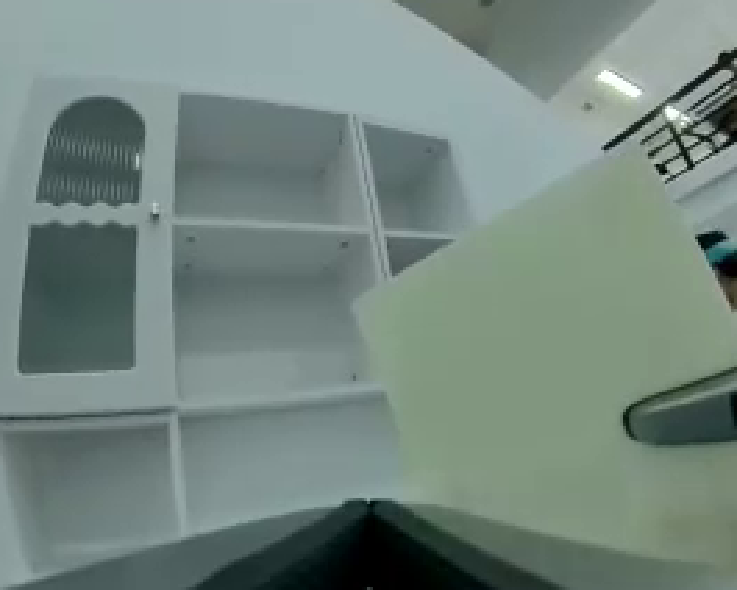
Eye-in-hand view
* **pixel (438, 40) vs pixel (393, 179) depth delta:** 54 centimetres
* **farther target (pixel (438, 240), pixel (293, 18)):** pixel (293, 18)
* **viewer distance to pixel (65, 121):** 64 centimetres
